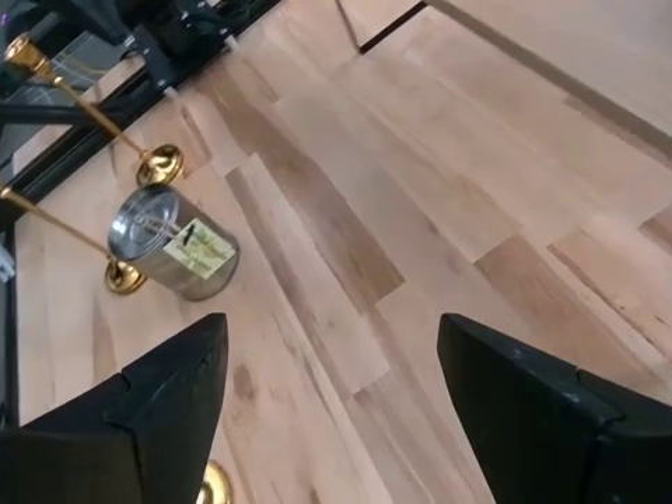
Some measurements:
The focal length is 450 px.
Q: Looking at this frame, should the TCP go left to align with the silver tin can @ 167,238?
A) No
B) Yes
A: B
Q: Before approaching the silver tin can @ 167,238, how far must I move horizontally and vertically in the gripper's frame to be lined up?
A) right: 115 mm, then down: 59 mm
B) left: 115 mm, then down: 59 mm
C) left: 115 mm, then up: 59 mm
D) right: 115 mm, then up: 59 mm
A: B
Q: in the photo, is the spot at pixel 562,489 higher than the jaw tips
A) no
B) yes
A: A
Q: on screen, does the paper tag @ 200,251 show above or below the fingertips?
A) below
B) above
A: B
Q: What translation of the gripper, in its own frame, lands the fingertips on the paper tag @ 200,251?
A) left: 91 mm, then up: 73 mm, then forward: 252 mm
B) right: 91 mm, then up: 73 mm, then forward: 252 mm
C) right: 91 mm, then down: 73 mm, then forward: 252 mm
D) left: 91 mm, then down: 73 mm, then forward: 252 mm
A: D
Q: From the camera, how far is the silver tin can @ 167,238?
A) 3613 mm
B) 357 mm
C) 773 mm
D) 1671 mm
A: B
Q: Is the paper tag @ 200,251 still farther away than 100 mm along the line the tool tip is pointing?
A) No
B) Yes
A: B
